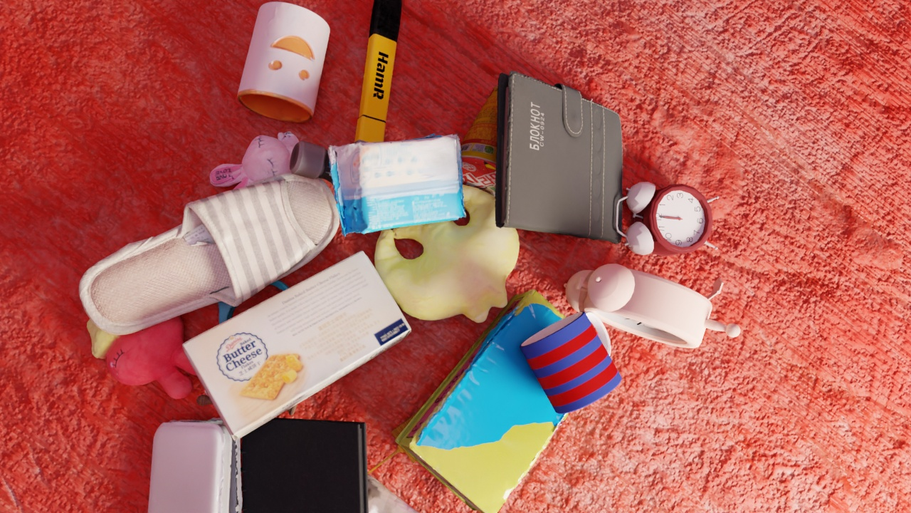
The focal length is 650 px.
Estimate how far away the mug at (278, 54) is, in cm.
72.3
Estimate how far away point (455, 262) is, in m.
0.704
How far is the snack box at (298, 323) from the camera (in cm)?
68.4
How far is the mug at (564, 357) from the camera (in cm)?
67.0
